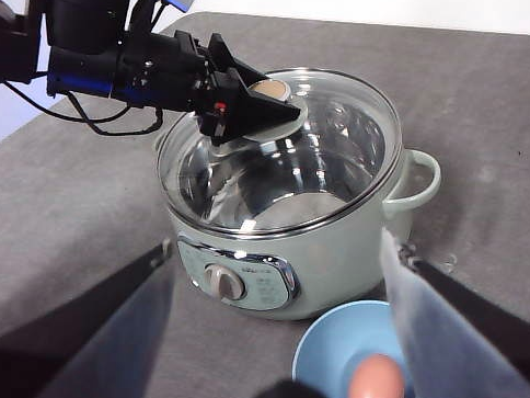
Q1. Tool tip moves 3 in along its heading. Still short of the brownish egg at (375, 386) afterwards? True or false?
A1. True.

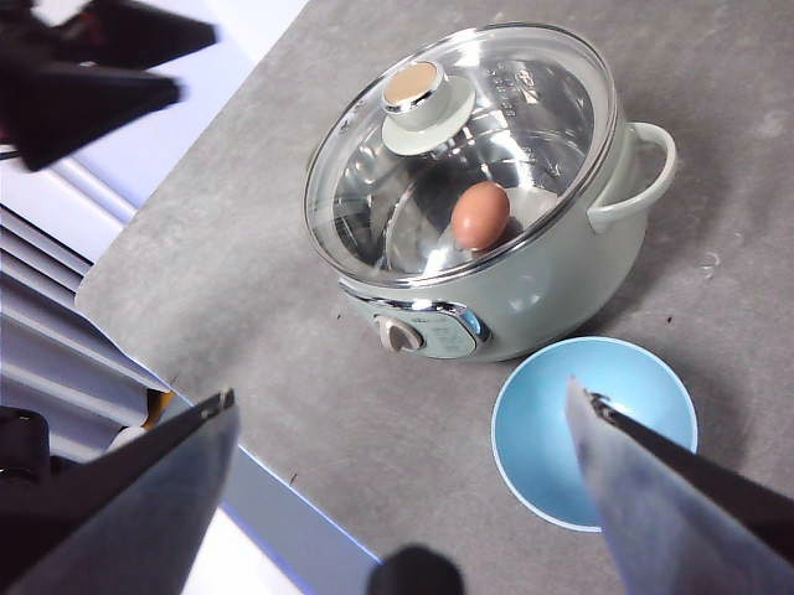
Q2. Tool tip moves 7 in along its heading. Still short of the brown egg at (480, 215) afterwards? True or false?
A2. True.

